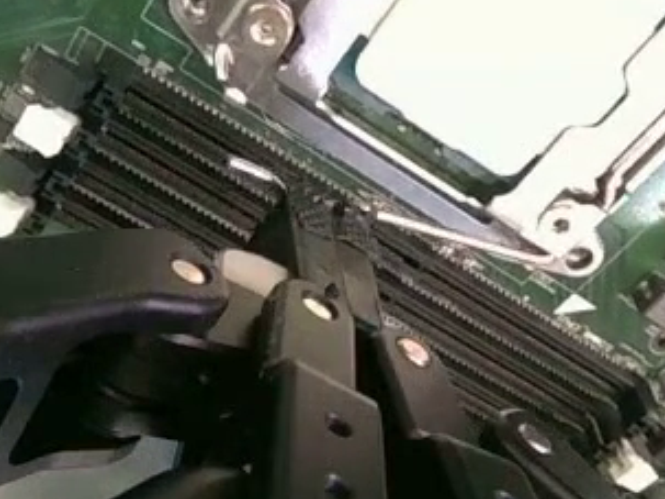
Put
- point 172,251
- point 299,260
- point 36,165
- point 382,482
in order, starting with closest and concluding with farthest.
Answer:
point 382,482 → point 172,251 → point 299,260 → point 36,165

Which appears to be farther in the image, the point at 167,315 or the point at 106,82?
the point at 106,82

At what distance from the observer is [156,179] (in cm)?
17.3

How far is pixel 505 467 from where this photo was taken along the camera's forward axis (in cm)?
10.3

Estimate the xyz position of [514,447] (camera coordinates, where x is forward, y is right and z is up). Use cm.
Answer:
(11.5, 2.4, -2.6)

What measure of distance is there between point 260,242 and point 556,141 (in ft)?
0.19

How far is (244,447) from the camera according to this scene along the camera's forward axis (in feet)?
0.30

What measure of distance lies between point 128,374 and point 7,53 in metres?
0.09

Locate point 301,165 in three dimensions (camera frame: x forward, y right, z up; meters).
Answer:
(0.174, -0.006, 0.016)

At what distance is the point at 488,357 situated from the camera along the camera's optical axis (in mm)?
199

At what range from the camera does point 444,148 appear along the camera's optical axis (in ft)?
0.55

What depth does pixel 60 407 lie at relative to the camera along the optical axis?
0.10 m

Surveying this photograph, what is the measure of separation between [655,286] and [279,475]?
0.13 meters

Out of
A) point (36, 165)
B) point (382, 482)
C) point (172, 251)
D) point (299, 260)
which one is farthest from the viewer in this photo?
point (36, 165)

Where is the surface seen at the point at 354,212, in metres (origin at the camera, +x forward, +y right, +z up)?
(0.164, 0.004, 0.007)

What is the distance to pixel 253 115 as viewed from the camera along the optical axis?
168 millimetres

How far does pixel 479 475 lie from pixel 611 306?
0.11m

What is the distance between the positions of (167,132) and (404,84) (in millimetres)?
46

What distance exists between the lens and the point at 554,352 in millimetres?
198

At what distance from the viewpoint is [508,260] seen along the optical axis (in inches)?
7.37

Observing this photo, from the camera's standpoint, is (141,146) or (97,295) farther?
(141,146)

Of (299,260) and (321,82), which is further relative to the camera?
(321,82)

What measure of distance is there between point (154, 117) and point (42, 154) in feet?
0.07
